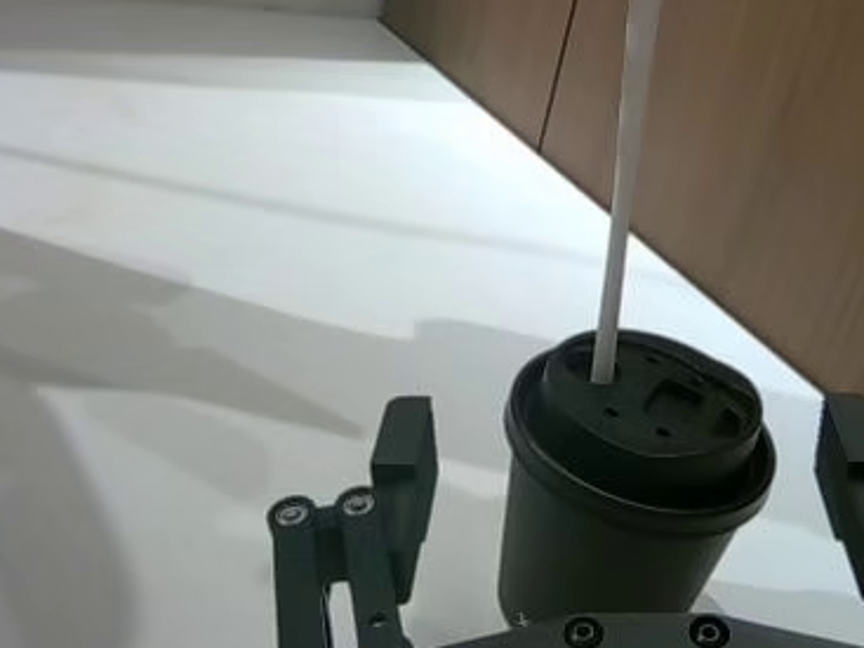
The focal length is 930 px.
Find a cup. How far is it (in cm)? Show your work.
Location: (636, 479)
Endpoints: (509, 475), (768, 486)
Size in the image = sqrt((768 - 509)**2 + (486 - 475)**2) = 259 px
Physical size ~ 8.0 cm
Distance from the camera = focal length * physical size / size in the image = 930 * 8.0 / 259 = 28.7 cm
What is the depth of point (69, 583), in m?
0.31
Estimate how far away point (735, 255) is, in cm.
60.0
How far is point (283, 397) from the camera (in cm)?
42.1
